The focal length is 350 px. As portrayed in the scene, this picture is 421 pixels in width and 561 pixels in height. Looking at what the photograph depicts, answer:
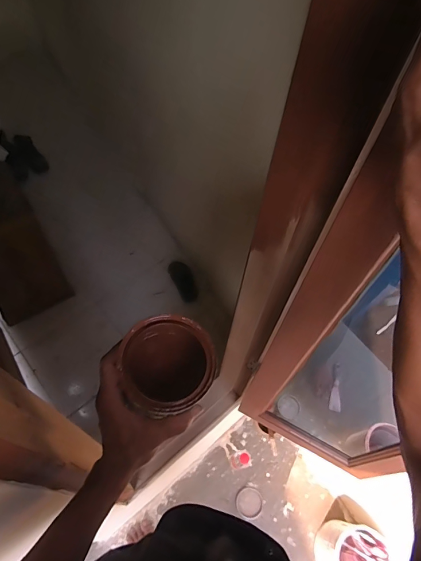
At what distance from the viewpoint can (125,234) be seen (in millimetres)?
2059

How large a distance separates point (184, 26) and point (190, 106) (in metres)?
0.383

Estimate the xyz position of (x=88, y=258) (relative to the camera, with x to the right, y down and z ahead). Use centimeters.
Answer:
(-65.8, -11.9, 189.2)

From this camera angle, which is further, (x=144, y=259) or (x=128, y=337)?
(x=144, y=259)

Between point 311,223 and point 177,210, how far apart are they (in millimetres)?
1601

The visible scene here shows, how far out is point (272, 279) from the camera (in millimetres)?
607

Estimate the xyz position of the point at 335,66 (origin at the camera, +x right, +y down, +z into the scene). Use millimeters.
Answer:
(118, -203, 333)

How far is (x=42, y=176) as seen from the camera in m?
2.193

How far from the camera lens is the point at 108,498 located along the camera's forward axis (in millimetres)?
393

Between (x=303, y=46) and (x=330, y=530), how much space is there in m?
1.379

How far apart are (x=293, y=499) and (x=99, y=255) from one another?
4.793 ft

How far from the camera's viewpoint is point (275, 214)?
1.625 ft

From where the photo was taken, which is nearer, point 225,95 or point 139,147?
point 225,95

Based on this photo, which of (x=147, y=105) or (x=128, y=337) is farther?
(x=147, y=105)

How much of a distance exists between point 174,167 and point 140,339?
1.799 metres

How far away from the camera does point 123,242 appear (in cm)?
201.2

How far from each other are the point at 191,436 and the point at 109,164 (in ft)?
5.635

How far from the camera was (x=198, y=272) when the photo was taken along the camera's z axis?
6.005ft

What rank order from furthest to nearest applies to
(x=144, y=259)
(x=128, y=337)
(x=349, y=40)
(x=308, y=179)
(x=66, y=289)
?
(x=144, y=259), (x=66, y=289), (x=308, y=179), (x=128, y=337), (x=349, y=40)

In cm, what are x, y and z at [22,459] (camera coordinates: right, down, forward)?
(-17.4, 16.6, 32.6)

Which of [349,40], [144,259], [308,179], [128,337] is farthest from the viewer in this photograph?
[144,259]

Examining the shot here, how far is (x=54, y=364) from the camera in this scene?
1615mm

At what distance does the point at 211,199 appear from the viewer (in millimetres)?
1906
